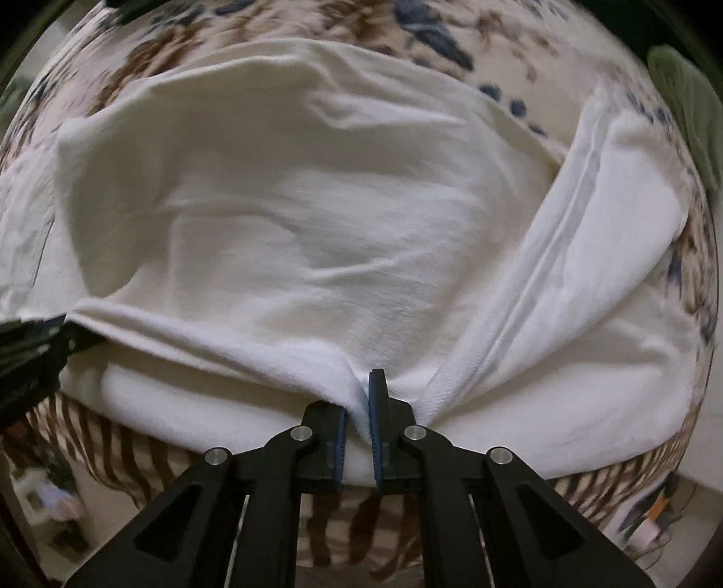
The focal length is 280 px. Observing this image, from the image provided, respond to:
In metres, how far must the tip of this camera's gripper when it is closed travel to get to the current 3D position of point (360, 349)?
0.03

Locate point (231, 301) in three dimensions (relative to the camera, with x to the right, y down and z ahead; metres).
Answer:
(-0.050, -0.001, 0.100)

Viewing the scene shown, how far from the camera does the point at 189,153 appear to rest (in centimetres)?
9.2

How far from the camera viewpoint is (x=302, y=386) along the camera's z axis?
0.281ft

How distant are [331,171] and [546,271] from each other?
0.10 meters

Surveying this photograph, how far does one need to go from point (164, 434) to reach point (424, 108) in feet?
0.60

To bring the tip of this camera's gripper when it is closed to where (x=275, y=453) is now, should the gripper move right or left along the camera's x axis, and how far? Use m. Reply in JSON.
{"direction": "left", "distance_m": 0.022}

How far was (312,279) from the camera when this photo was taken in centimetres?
10.4

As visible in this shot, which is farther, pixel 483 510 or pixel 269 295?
pixel 269 295

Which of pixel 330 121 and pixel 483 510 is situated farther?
pixel 330 121

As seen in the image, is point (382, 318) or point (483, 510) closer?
point (483, 510)

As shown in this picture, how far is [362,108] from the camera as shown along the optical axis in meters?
0.10

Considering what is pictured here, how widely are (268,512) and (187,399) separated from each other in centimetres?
6.9

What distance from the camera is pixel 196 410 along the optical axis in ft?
0.29

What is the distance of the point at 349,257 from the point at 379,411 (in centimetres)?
5.6

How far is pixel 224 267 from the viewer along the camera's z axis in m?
0.10

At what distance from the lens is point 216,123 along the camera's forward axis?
9.0 cm

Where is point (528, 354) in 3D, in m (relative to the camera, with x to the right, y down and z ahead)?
(0.069, 0.020, 0.095)

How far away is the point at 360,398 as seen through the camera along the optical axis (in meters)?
0.09

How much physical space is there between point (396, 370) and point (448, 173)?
3.43 inches

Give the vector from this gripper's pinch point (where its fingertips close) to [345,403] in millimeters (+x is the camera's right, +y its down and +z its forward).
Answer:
(-5, -5, -45)

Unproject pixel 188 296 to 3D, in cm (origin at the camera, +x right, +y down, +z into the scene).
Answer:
(-6.9, -0.3, 9.8)

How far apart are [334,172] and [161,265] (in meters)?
0.08

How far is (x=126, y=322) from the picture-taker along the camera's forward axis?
0.09 metres
